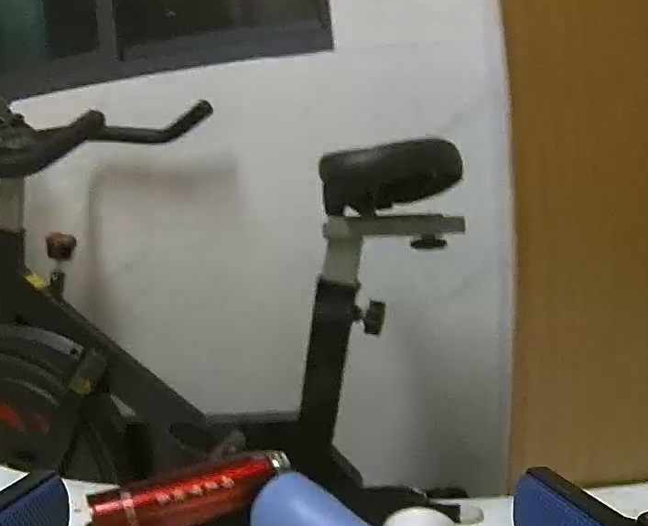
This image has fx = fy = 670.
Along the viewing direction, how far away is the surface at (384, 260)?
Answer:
roughly 129.3 centimeters
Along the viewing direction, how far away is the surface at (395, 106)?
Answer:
roughly 122.5 centimeters
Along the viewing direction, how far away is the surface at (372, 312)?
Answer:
roughly 100.4 centimeters
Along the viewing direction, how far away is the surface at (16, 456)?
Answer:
roughly 120.0 centimeters
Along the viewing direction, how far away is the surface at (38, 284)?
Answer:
roughly 112.0 centimeters
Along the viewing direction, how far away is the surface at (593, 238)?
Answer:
roughly 59.9 centimeters
